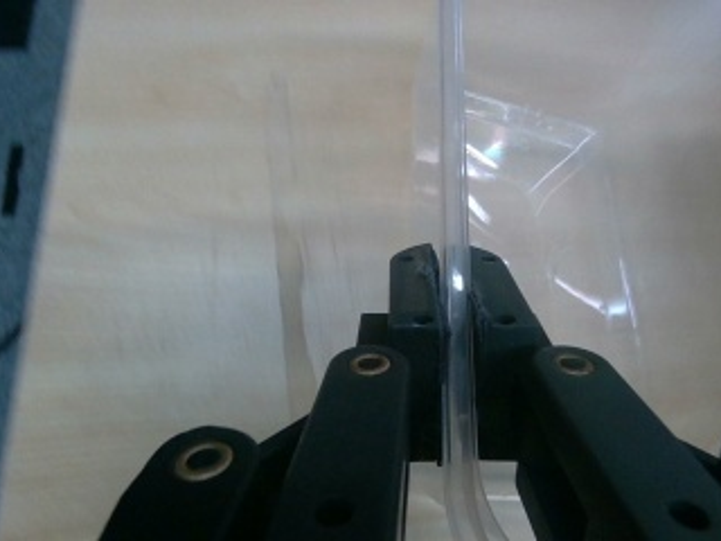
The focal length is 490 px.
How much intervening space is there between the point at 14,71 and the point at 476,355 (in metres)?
1.237

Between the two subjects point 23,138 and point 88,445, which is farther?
point 23,138

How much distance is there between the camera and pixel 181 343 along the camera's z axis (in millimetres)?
161

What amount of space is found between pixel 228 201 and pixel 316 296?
0.161 feet

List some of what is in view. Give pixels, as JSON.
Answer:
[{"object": "clear plastic lid", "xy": [505, 179]}]

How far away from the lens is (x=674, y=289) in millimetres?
187

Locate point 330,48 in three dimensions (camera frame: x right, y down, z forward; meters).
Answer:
(-0.013, -0.098, 0.216)

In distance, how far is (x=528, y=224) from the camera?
19.4 centimetres

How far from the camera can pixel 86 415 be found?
152 mm

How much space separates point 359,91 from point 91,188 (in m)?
0.110

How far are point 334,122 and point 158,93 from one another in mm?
71

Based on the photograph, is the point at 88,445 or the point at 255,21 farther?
the point at 255,21

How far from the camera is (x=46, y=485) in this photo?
0.144 meters

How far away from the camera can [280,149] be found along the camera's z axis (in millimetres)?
193

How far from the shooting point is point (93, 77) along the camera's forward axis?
0.202 meters

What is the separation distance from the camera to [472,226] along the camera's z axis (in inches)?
7.56

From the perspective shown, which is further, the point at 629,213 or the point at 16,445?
the point at 629,213

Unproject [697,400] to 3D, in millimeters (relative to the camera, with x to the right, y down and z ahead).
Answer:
(125, 48, 171)
